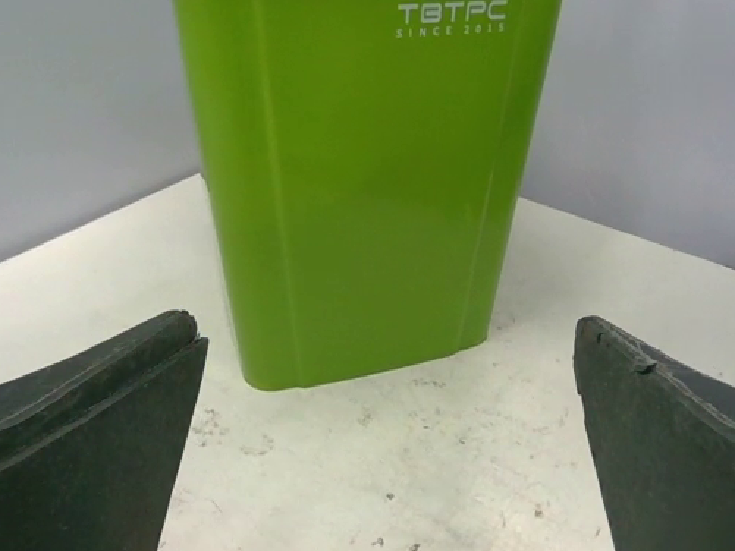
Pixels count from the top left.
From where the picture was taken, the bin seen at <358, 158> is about 17.1 inches away.
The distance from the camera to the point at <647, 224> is 31.9 inches.
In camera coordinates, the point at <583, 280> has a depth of 27.3 inches.
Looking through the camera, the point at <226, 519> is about 18.0 inches away.
